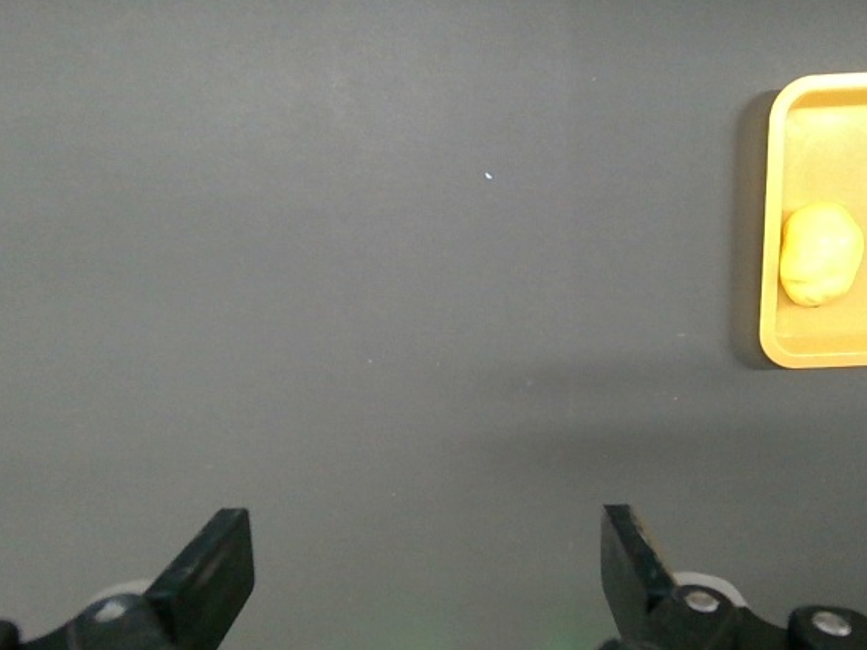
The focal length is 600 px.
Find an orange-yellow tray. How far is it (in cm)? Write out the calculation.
Pixel: (861, 141)
Edges: (858, 75), (858, 364)
Apparent size = 364 - 75 = 289 px
Actual size ≈ 26.2 cm
Distance = focal length * actual size / apparent size = 600 * 26.2 / 289 = 54.4 cm
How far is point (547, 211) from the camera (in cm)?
57.0
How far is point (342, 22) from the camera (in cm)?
54.1
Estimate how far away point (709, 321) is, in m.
0.587
